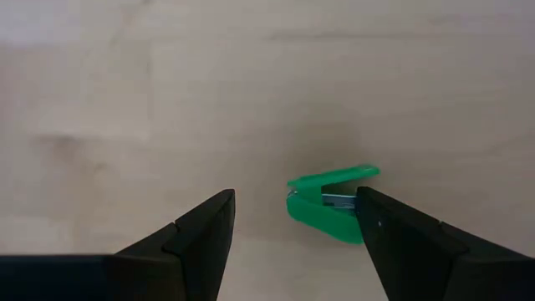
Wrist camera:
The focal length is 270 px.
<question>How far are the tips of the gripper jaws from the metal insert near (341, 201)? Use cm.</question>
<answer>2.2 centimeters</answer>
